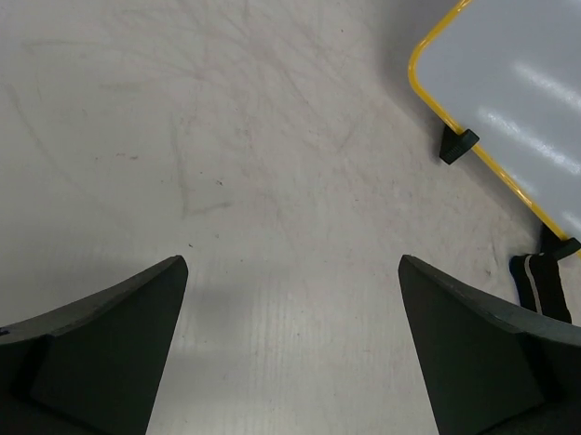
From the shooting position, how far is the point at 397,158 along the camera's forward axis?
290 millimetres

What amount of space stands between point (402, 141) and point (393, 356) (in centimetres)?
16.6

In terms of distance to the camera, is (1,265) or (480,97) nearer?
(1,265)

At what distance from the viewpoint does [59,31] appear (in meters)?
0.205

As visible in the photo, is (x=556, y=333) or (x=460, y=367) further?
(x=460, y=367)

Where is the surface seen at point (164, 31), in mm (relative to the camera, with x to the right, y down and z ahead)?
(-79, -117, 230)

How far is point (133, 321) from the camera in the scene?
0.102 m

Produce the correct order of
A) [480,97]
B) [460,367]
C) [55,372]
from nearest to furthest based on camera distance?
[55,372] → [460,367] → [480,97]

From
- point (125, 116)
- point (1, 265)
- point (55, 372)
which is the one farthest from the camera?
point (125, 116)

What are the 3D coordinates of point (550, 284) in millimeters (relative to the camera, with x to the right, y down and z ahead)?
(225, 58, 308)

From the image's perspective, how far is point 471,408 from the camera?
0.289 ft

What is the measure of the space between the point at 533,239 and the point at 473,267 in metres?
0.089

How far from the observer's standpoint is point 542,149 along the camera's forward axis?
0.287 metres

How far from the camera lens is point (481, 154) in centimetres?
29.9

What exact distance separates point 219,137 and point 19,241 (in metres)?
0.121

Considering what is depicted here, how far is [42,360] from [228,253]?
0.154 m

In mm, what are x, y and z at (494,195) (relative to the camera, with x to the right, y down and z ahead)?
(188, -20, 331)

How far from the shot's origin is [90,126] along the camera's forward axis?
0.664 feet

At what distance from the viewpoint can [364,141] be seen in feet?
0.918

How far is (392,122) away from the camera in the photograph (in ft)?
0.970

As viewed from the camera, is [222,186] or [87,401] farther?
[222,186]

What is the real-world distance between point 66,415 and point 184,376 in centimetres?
13.2

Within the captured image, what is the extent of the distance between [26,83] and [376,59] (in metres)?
0.245
